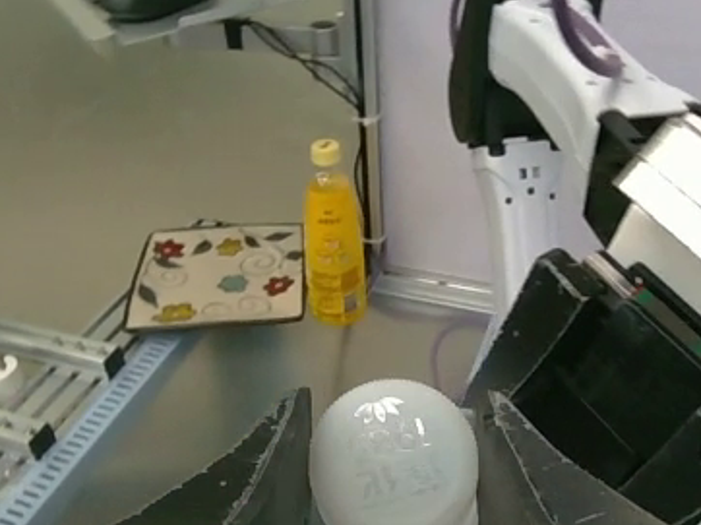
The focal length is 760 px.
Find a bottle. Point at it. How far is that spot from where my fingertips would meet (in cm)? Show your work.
Where the fingertips would meet: pixel (397, 401), depth: about 14.9 cm
Bottle: pixel (337, 279), depth: about 86.8 cm
Ahead = object depth - fingertip depth = 86.8 - 14.9 = 71.9 cm
Right of the fingertips: about -7.4 cm
Down from the fingertips: about -5.7 cm
Total distance = sqrt(ahead^2 + right^2 + down^2) = sqrt(71.9^2 + (-7.4)^2 + (-5.7)^2) = 72.5 cm
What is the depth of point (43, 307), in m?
1.06
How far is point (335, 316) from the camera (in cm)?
89.8
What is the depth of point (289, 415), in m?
0.12
